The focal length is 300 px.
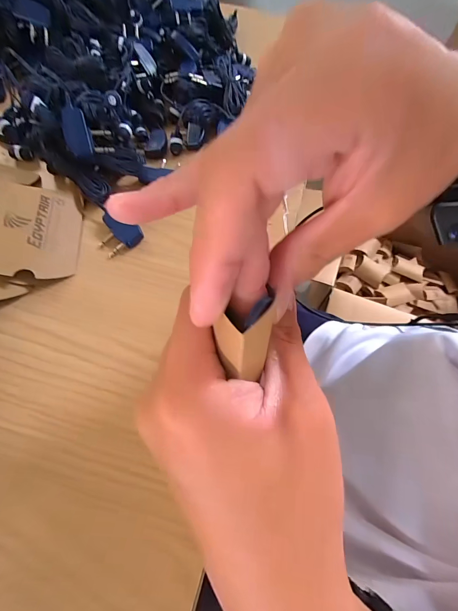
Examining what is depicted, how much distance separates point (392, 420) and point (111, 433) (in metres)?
0.244

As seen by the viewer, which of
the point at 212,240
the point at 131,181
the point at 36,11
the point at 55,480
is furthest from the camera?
the point at 36,11

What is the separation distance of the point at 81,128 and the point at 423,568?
42.4 centimetres

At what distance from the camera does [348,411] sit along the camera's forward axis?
29.5 cm

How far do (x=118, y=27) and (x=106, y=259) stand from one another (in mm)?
292

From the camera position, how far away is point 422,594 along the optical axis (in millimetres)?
227

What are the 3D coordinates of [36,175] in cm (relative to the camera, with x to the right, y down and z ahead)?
(-16.8, -11.4, 26.5)

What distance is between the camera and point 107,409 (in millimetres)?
175

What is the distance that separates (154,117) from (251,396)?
0.974ft

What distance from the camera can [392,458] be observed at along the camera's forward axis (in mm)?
265

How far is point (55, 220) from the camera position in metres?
0.229

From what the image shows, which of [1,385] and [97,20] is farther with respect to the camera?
[97,20]

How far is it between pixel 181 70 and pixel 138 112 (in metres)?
0.061

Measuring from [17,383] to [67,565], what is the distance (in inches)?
3.87

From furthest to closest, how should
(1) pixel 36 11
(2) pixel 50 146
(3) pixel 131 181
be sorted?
(1) pixel 36 11, (3) pixel 131 181, (2) pixel 50 146

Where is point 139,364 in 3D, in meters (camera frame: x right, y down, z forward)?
(-0.056, 0.037, 0.189)

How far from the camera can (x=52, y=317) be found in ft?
0.659

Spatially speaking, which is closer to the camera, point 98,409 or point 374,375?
point 98,409

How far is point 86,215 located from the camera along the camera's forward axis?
0.249 m

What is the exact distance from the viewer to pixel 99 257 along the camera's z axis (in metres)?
0.227

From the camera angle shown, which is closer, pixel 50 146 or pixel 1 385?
pixel 1 385

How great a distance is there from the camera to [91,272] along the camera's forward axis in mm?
220

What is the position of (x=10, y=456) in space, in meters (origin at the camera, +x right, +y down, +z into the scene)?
(-0.115, 0.079, 0.160)
